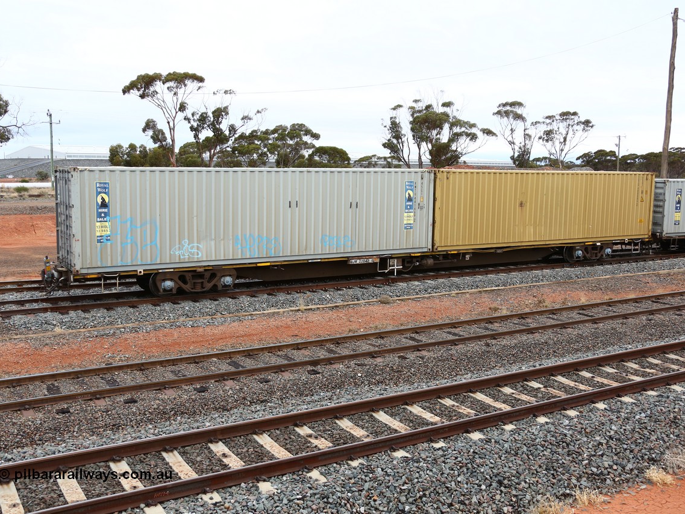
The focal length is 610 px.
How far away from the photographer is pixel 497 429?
7.55m

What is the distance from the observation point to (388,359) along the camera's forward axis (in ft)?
34.0

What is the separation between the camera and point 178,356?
10.4 meters

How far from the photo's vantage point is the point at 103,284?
48.8 ft

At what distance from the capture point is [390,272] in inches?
745

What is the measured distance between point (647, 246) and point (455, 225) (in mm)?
10812

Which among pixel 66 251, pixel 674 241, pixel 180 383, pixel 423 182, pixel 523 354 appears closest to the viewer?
pixel 180 383

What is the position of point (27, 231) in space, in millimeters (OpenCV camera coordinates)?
(-16719, -1375, 32498)

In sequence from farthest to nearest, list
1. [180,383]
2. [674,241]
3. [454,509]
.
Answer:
[674,241]
[180,383]
[454,509]

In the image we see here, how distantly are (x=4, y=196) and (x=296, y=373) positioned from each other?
47736mm

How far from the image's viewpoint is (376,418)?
25.8ft

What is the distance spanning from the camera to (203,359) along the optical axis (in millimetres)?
10125

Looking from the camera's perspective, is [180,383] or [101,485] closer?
[101,485]

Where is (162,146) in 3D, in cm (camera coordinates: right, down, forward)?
(-1355, -834, 4592)

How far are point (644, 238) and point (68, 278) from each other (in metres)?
20.2

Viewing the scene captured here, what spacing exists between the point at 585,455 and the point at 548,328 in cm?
569

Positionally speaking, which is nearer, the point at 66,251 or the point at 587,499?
the point at 587,499

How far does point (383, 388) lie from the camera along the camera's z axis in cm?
896

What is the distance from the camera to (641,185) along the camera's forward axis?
22.5 metres

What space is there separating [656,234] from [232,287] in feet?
56.5

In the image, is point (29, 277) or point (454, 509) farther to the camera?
point (29, 277)

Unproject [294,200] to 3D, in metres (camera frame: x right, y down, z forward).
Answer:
(-1.28, -1.49, 16.18)

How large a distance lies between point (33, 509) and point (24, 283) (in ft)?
42.0
